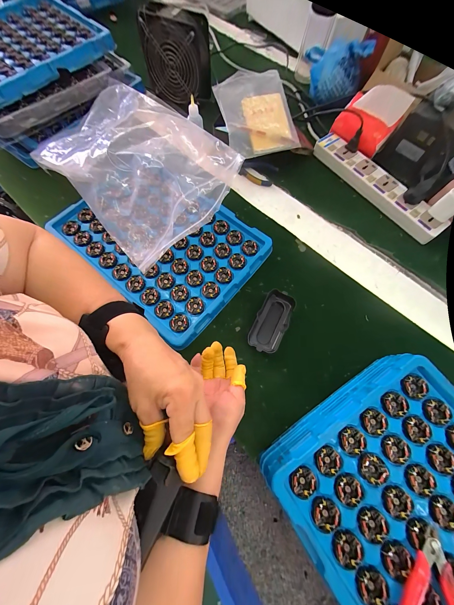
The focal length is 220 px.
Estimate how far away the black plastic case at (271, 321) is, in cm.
38.8
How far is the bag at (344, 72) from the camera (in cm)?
57.1
